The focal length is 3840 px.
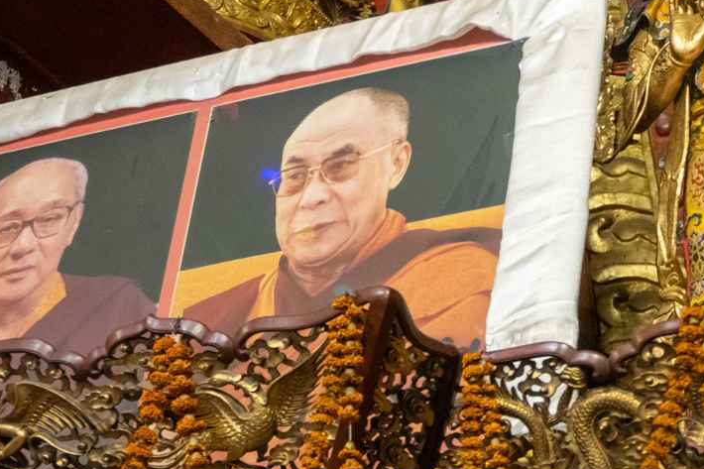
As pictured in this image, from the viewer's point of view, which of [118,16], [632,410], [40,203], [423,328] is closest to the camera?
[632,410]

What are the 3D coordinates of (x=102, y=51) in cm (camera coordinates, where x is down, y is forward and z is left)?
(-41, 864, 56)

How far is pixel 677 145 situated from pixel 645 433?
2.20 meters

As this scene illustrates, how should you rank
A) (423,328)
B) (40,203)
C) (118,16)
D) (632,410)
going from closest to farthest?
1. (632,410)
2. (423,328)
3. (40,203)
4. (118,16)

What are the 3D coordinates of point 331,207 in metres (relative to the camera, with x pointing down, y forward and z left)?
(-0.04, 6.35, 0.03)

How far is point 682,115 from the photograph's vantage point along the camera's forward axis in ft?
22.6

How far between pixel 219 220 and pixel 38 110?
0.81 metres

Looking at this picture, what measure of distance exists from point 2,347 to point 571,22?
62.9 inches

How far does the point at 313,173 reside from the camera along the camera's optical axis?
648 centimetres

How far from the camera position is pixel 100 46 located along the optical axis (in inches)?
340

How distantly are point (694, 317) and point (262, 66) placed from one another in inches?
96.1

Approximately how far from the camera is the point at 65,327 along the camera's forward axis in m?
6.61

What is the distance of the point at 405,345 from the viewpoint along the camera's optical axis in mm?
4854

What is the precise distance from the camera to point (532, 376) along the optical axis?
4.85 m

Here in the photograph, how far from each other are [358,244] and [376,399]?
1442 mm

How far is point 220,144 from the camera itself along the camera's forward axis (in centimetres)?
683

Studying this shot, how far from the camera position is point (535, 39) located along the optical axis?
640 centimetres

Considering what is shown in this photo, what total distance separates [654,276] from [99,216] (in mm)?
1040

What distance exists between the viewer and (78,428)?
5070 millimetres

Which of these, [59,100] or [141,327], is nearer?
[141,327]

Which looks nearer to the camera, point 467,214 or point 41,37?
point 467,214

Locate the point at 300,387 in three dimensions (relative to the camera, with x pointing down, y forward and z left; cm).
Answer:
(19, 488, 6)

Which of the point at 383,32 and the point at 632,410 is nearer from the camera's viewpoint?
the point at 632,410
